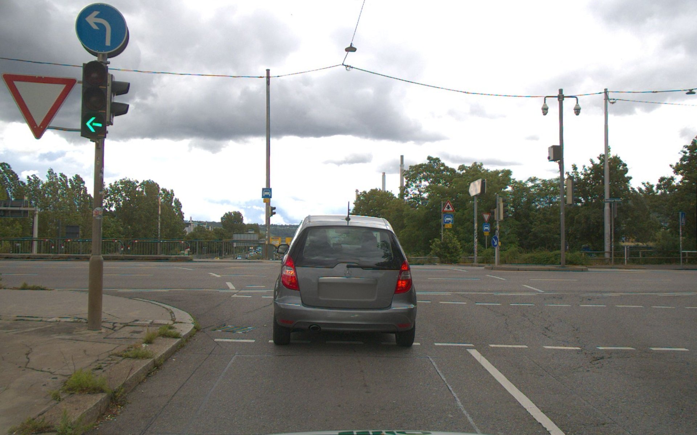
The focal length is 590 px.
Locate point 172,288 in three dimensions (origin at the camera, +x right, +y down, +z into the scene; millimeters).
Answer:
(-3905, 1534, 12609)

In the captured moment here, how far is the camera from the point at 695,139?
37.4m

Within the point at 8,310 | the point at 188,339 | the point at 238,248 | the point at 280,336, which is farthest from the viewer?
the point at 238,248

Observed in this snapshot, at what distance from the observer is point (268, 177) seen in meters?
38.2

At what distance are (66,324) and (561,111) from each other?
739 inches

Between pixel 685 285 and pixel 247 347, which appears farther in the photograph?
pixel 685 285

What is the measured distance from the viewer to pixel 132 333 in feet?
23.5

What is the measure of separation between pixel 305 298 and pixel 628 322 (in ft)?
19.4

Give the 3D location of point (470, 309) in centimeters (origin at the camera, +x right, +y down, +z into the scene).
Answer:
(212, 165, 1070)

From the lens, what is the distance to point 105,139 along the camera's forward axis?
23.1ft

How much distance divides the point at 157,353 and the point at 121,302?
4062 millimetres

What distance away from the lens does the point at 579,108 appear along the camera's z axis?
21559 mm

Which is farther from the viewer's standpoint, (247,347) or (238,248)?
(238,248)

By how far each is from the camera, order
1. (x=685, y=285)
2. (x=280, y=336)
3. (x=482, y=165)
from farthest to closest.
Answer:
(x=482, y=165) → (x=685, y=285) → (x=280, y=336)

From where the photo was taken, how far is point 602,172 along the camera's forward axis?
42.1 metres

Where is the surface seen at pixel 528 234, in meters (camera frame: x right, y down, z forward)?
(13.49, 1.50, 45.28)

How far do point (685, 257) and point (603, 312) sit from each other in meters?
32.1

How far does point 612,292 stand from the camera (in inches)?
540

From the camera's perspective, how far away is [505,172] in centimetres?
5121

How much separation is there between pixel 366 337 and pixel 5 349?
12.8 ft

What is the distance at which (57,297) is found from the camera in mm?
10105

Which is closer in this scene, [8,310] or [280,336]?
[280,336]

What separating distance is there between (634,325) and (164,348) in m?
7.14
